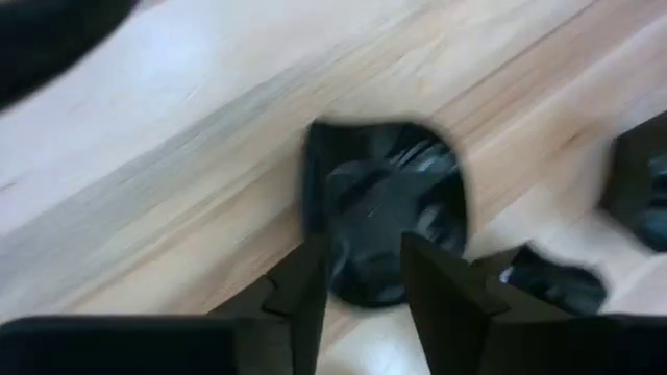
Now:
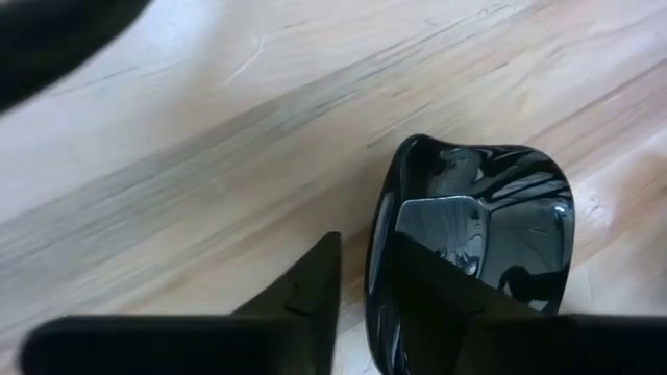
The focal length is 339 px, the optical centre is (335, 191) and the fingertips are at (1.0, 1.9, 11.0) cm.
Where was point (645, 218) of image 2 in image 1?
[557, 166]
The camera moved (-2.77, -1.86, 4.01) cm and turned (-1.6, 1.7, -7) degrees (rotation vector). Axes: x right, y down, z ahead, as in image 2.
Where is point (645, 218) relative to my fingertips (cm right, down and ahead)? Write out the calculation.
Same point in image 1: (557, 166)
Lens distortion: small
With the camera's turn undone = (557, 166) rotated by (1.6, -1.7, 7) degrees = (545, 183)
Shift in x = 545 - 645 = -100 px
Pixels from centre = 545 - 335 = 210 px
Depth = (focal length · move right - pixels from centre · move ahead) / shift = (339 · (-2.77) - 210 · 4.01) / (-100) = (-939.03 - 842.1) / (-100) = -1781.13 / (-100) = 17.8 cm
Right of the camera ≈ 16.5 cm
Down from the camera ≈ 1.4 cm
Offset = (right, down, depth) - fingertips = (16.5, 1.4, 17.8) - (1.0, 1.9, 11.0) = (15.5, -0.5, 6.8) cm
Between the fingers? no
